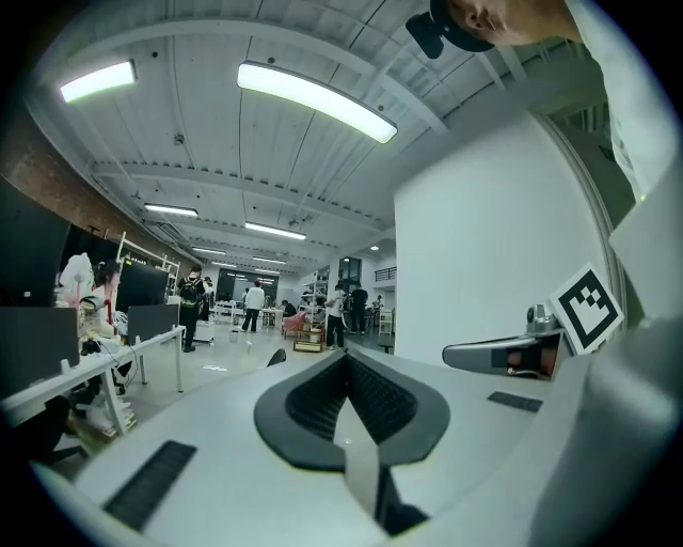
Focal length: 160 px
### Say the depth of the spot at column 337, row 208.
It's 2.73 metres away.

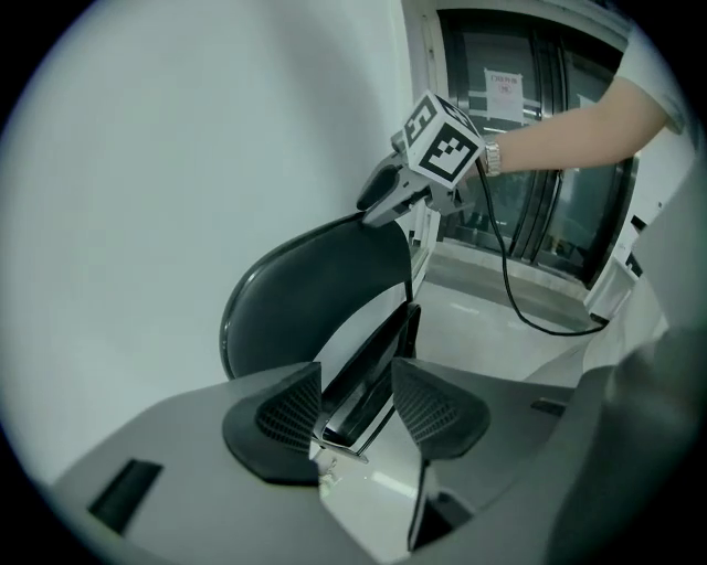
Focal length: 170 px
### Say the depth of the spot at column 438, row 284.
It's 1.53 metres away.

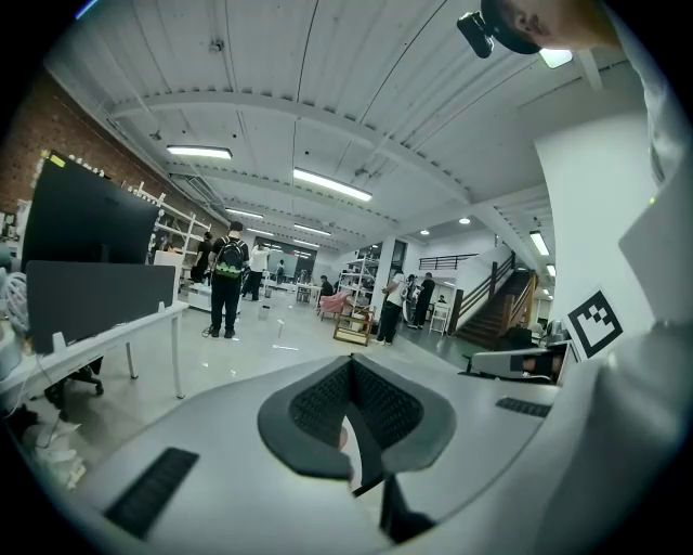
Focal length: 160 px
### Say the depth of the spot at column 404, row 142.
It's 1.59 metres away.

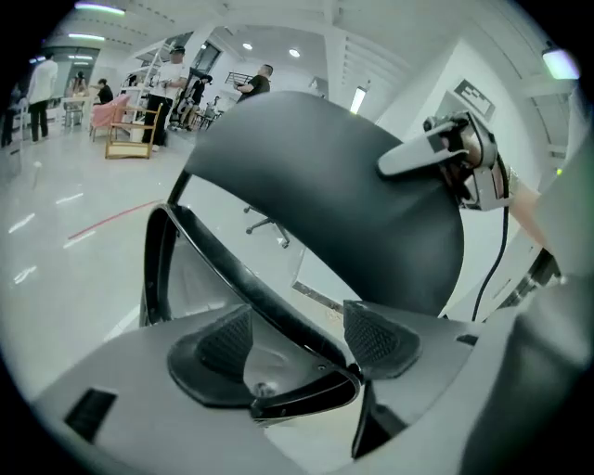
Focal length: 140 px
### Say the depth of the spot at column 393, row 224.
It's 0.13 metres away.

